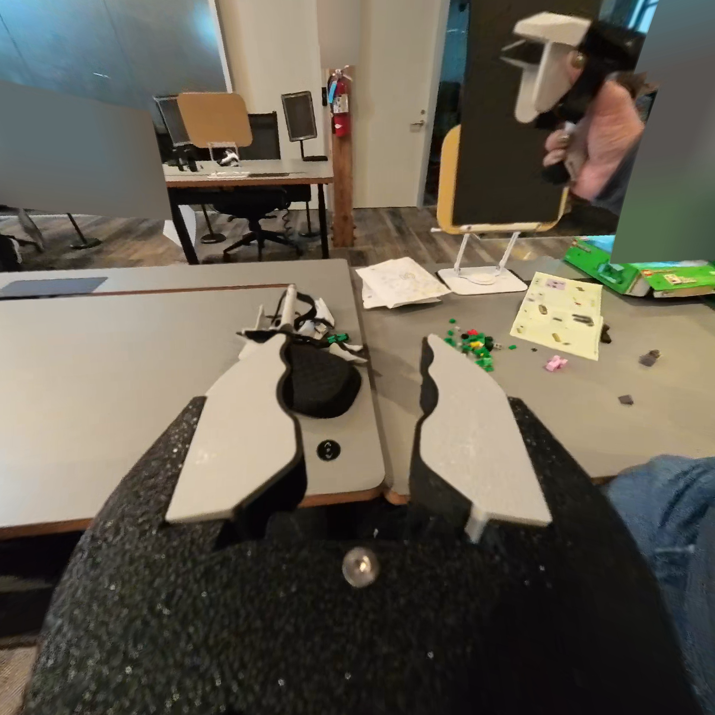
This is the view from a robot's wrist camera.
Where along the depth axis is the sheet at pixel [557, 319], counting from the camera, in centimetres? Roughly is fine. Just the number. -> 73
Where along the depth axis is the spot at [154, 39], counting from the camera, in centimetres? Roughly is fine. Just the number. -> 285
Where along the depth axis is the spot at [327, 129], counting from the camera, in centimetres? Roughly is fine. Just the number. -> 338
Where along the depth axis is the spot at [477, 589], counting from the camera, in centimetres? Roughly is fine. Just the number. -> 5
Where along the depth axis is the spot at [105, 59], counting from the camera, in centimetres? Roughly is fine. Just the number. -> 290
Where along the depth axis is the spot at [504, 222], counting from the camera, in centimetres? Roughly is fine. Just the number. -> 78
